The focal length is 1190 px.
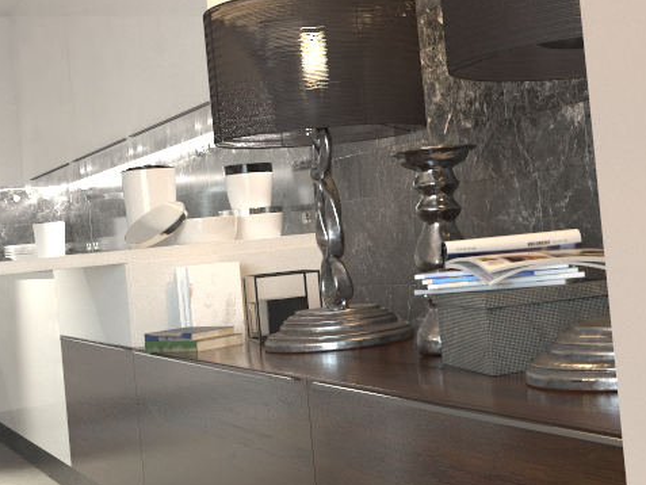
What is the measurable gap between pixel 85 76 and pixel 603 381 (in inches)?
165

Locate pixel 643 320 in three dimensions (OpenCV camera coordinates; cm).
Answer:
(30, 7, 110)

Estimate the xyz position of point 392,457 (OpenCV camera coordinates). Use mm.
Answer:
(129, 397, 2219)

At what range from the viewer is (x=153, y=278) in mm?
3925

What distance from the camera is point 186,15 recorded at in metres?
4.24

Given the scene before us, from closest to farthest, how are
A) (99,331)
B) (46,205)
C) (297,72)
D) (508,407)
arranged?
1. (508,407)
2. (297,72)
3. (99,331)
4. (46,205)

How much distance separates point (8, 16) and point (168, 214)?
12.5 ft

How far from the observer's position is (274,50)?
9.98 ft

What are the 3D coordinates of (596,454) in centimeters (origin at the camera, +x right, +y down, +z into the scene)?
(38, 29, 163)

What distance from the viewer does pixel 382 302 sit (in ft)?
12.5

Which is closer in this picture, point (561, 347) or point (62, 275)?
point (561, 347)

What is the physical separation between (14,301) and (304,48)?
10.8ft

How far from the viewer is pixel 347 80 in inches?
119

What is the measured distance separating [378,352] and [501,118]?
69 centimetres

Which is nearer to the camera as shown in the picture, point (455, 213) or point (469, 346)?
point (469, 346)

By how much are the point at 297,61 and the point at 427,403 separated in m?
1.24

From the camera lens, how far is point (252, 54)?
10.1 feet

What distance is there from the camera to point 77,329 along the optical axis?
462cm

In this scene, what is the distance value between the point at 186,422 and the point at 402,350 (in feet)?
2.54

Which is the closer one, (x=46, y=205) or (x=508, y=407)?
(x=508, y=407)

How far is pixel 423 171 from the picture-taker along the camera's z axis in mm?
2780

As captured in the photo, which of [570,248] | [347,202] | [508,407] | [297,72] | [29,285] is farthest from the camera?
[29,285]

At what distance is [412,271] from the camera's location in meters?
3.59
